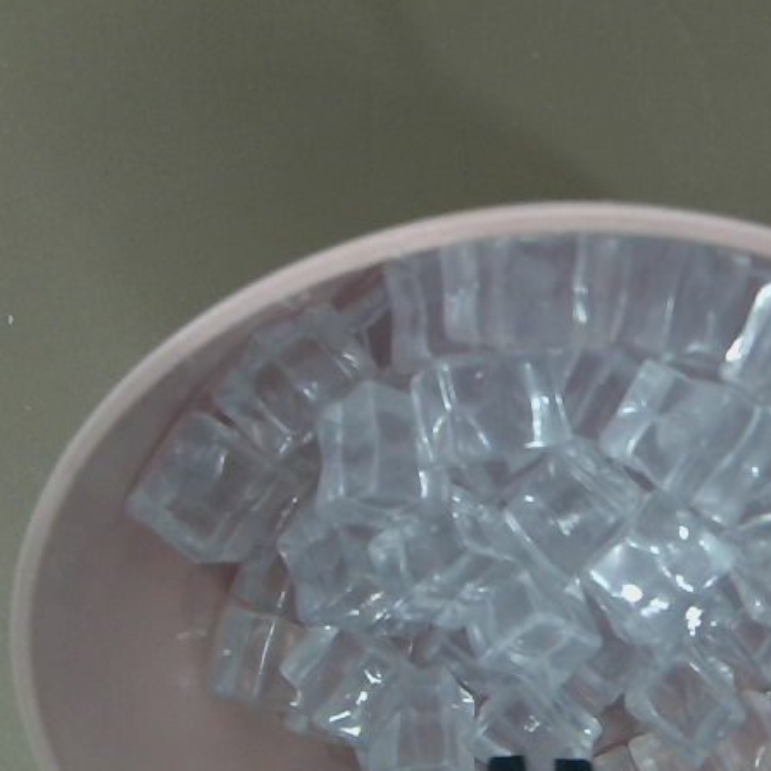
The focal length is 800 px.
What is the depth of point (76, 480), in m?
0.13
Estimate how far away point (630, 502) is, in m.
0.17
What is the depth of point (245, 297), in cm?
11.4
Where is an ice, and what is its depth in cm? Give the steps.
Position in the image: (209, 492)
Edge pixels: (156, 456), (268, 533)
Size in the image = √((268 - 156)² + (533 - 456)²) = 136 px
Real size ≈ 3.0 cm
Distance from the camera = focal length × real size / size in the image = 800 × 3.0 / 136 = 17.6 cm
